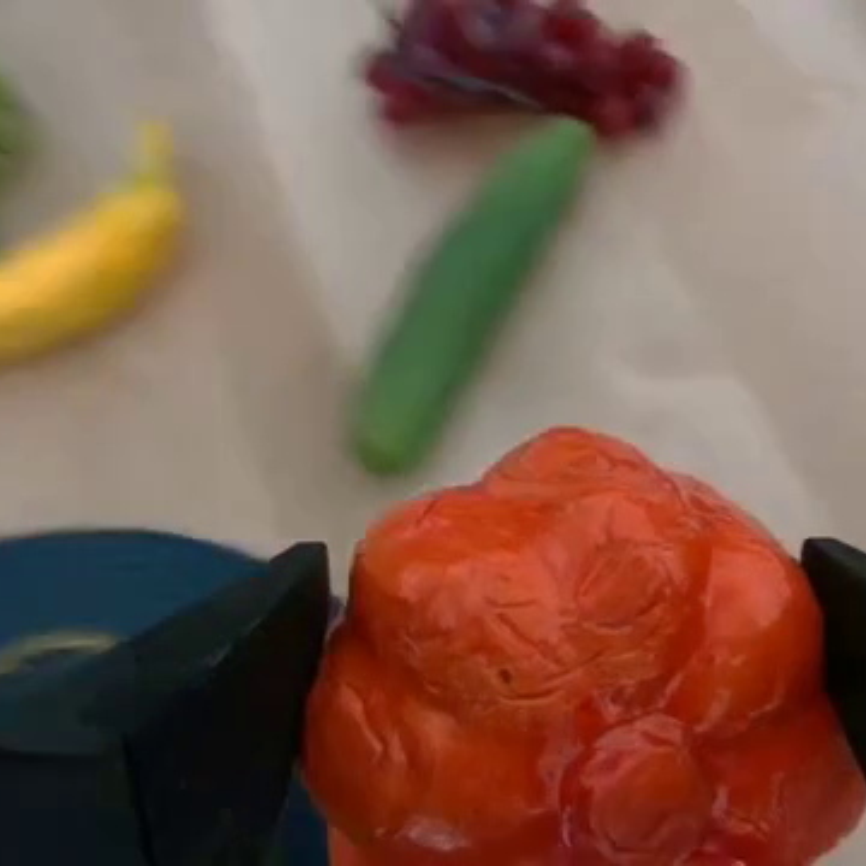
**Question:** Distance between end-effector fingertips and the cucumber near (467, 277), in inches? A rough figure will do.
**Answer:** approx. 8 inches

